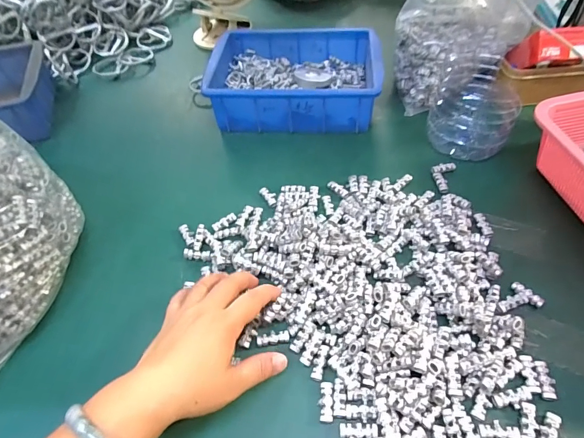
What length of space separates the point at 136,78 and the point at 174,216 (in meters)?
0.349

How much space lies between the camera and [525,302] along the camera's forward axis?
1.127 feet

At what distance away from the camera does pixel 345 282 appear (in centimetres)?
35.8

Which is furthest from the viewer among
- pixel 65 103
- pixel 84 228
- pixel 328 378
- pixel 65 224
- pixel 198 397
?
pixel 65 103

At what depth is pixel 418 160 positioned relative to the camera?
1.621 ft

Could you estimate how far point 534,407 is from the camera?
28.8 cm

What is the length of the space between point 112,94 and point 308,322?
0.530 meters

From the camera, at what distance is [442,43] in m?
0.505

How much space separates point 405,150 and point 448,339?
28.4 centimetres

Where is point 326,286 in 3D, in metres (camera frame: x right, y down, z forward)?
(0.033, 0.065, 0.350)

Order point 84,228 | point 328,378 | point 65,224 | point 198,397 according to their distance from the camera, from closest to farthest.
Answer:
point 198,397 → point 328,378 → point 65,224 → point 84,228

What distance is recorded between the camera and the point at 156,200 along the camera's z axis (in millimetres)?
469

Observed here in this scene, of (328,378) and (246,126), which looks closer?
(328,378)

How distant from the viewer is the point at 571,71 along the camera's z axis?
48.4cm

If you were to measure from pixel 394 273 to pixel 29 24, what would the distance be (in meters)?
0.746

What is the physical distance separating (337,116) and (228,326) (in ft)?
1.075

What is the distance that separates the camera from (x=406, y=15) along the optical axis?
1.712 feet

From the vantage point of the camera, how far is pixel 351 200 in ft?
1.426

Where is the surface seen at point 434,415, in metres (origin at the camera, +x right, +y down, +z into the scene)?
(0.114, 0.157, 0.289)

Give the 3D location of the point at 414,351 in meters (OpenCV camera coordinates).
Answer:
(0.105, 0.113, 0.310)

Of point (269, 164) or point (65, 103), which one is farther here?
point (65, 103)

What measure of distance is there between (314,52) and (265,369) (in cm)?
49.4

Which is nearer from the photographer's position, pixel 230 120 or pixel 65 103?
pixel 230 120
